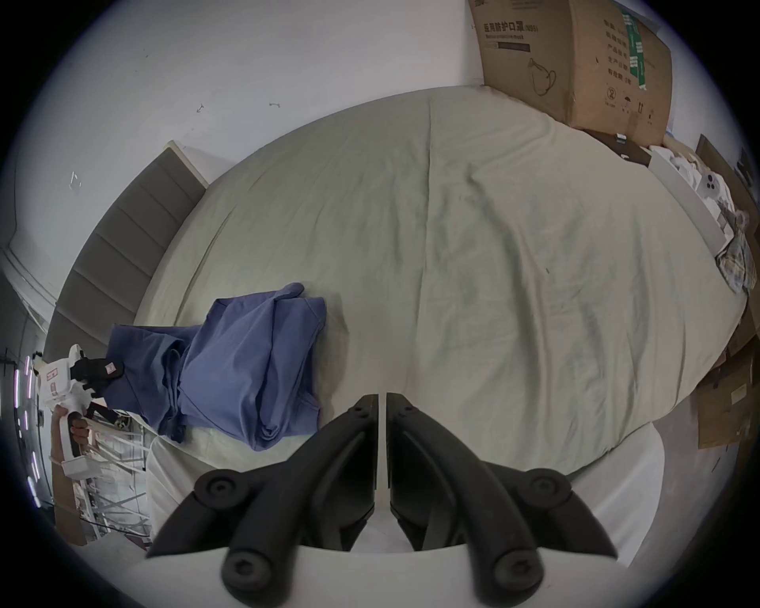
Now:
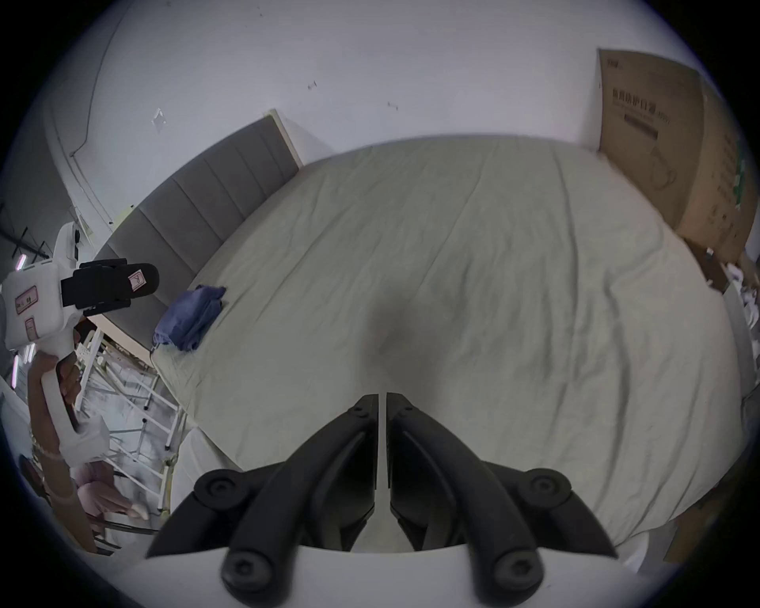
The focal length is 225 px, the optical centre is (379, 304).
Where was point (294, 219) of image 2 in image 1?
[199, 233]
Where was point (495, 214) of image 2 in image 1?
[352, 161]
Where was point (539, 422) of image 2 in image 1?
[398, 316]
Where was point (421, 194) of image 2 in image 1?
[292, 171]
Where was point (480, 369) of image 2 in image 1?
[329, 285]
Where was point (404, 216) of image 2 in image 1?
[276, 193]
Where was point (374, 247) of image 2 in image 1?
[251, 227]
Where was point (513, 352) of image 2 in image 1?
[360, 260]
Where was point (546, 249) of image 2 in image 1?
[398, 169]
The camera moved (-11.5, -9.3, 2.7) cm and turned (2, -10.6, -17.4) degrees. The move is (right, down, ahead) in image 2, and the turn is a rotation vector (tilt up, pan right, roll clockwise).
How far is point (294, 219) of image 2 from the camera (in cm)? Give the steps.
In image 1: (199, 233)
Lens distortion: too large to triangulate
Estimated depth ~ 58.6 cm
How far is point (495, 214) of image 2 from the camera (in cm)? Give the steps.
In image 1: (352, 161)
Lens distortion: too large to triangulate
Estimated depth ~ 36.6 cm
